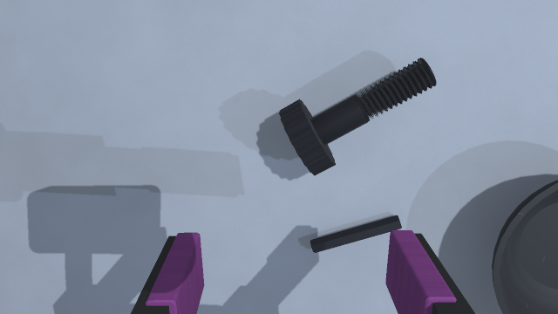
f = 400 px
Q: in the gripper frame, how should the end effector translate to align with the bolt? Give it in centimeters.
right 2.8, then up 4.5
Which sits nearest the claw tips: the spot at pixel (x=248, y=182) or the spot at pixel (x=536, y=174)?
spot at pixel (x=248, y=182)
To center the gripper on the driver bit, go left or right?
right
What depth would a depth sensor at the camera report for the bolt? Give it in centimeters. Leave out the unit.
19.3
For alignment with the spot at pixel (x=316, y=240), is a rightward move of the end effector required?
yes
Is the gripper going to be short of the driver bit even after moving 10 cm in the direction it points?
no
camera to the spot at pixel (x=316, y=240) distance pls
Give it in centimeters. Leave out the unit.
23.2
